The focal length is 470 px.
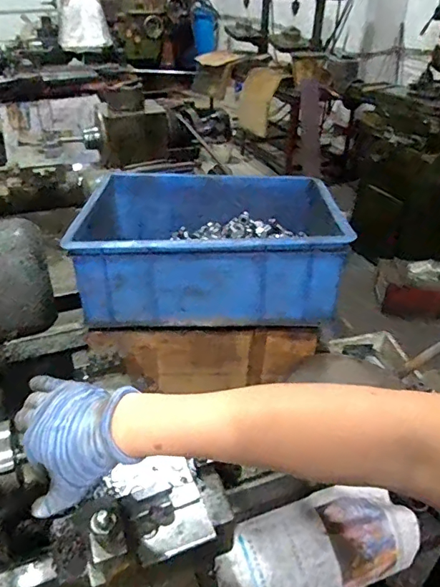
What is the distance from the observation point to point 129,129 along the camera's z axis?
4.219ft

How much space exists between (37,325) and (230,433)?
495 millimetres

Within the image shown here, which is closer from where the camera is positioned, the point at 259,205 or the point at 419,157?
the point at 259,205

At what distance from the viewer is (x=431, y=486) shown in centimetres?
29.9

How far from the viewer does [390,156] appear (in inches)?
94.72

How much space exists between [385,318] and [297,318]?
1.832m

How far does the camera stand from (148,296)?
0.670 metres

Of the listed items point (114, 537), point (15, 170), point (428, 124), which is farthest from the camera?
point (428, 124)

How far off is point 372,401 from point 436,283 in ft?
6.920

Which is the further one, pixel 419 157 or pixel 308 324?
pixel 419 157

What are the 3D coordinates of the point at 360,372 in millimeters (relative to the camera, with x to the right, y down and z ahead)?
(207, 116, 699)

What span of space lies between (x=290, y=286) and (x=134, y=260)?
0.220 m

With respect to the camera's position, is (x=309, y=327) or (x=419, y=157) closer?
(x=309, y=327)

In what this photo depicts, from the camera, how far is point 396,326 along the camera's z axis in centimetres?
240.0

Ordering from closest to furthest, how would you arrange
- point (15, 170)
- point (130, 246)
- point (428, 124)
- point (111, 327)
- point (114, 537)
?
point (114, 537) → point (130, 246) → point (111, 327) → point (15, 170) → point (428, 124)

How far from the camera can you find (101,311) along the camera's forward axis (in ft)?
2.232

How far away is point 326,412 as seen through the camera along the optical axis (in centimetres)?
32.6

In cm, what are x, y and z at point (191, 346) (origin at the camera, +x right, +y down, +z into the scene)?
(-4.5, 8.2, 72.7)

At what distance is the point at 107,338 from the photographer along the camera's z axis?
2.316 feet

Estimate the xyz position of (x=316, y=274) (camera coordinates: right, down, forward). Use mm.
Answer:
(132, -26, 649)

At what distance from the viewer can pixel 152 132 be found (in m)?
1.316

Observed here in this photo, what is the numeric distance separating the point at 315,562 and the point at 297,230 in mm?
568

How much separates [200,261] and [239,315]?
4.05 inches
